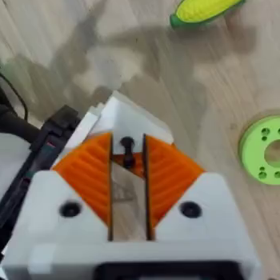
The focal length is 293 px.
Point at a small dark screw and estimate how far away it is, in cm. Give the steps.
Pixel: (127, 146)
Endpoints: (127, 136), (127, 168)
Size in the image = 168 - 136 = 32 px
Real size ≈ 2.2 cm
Distance = focal length · real size / size in the image = 293 · 2.2 / 32 = 20.1 cm
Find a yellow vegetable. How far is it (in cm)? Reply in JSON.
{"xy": [208, 7], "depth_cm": 30.7}
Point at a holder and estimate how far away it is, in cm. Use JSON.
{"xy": [251, 155], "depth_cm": 36.3}
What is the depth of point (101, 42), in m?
0.357
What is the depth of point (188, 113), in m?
0.372
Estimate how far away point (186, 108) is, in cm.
37.0
